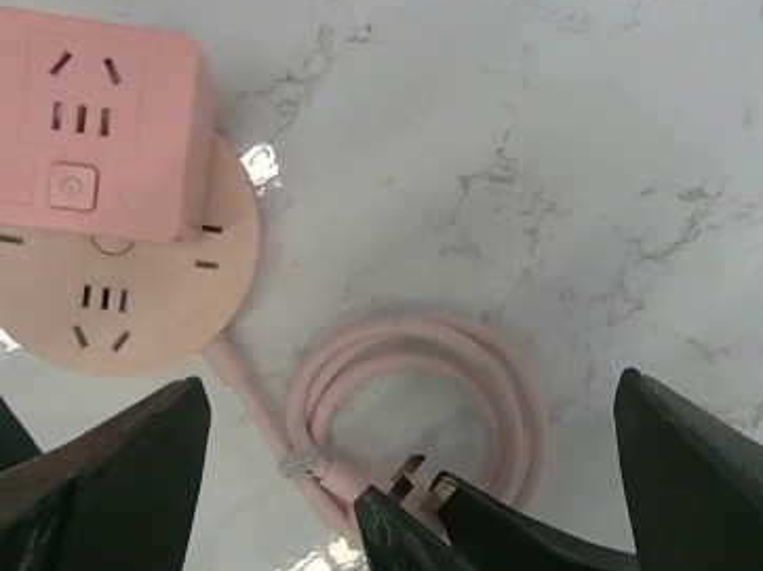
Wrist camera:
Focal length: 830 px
### Is the gap between the fingertips and the plug at 93,114 smaller than 0.3 meters?
Yes

